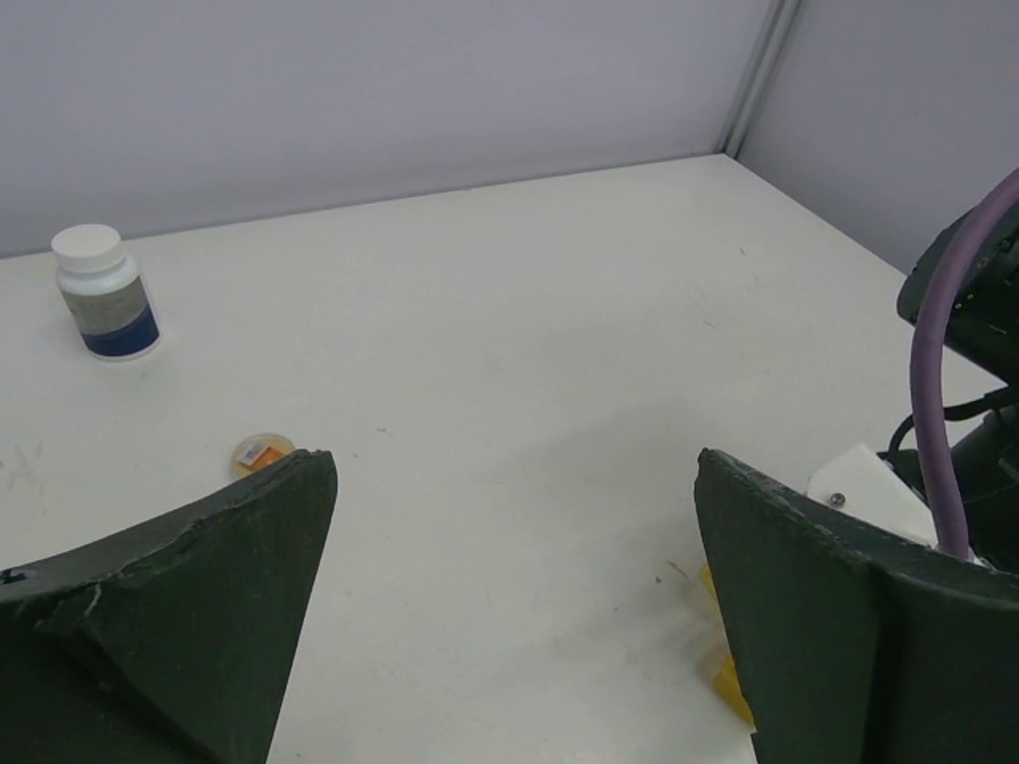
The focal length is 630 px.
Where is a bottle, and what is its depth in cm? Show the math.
Location: (101, 285)
Endpoints: (80, 224), (125, 358)
Span in the image = sqrt((125 - 80)**2 + (358 - 224)**2) = 141 px
Real span ~ 9.5 cm
Depth = focal length * real span / span in the image = 630 * 9.5 / 141 = 42.4 cm
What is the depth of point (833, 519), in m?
0.098
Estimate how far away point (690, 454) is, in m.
0.459
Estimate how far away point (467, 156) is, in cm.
69.1
